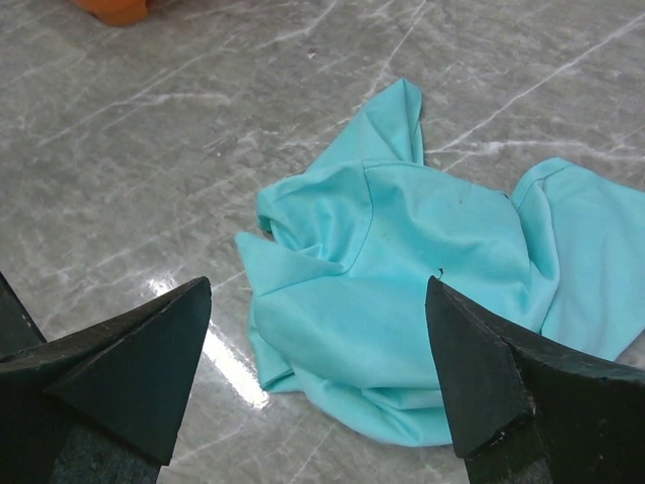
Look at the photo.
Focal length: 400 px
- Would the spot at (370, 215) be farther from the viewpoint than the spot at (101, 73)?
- no
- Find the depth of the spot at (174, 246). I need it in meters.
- 0.400 meters
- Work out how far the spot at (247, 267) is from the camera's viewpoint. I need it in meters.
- 0.310 meters
